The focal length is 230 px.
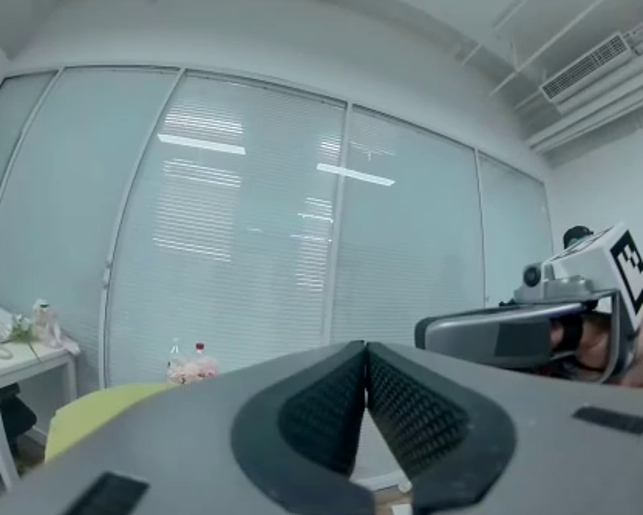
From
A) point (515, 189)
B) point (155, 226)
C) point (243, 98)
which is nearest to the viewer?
point (155, 226)

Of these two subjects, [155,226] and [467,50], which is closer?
[155,226]

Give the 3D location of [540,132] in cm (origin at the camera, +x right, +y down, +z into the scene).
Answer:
(209.7, -118.7, 145.4)

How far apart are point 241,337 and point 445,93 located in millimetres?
2289

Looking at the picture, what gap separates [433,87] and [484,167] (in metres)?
0.81

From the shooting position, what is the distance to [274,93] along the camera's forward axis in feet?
4.11

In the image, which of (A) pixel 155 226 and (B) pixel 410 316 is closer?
(A) pixel 155 226

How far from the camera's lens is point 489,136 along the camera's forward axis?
152.9cm

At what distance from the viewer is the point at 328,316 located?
116.7 centimetres

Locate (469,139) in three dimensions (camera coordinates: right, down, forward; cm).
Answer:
(115.7, -92.8, 146.8)

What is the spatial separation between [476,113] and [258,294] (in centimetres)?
223.4

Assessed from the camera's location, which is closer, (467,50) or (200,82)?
(200,82)

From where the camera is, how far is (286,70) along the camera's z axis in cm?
126.6

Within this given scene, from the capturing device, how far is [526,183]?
159.4cm

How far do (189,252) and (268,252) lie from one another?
1.267 feet

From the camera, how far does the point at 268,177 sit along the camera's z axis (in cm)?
120.5

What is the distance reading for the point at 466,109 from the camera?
1.51m

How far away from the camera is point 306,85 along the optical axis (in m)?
1.25

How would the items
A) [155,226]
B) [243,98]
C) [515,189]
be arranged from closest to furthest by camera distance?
[155,226] → [243,98] → [515,189]

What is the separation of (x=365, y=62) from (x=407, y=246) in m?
1.43

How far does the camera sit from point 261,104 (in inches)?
48.53

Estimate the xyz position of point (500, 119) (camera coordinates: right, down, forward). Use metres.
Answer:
(1.693, -1.313, 1.596)

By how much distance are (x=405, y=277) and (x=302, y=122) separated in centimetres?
110.7
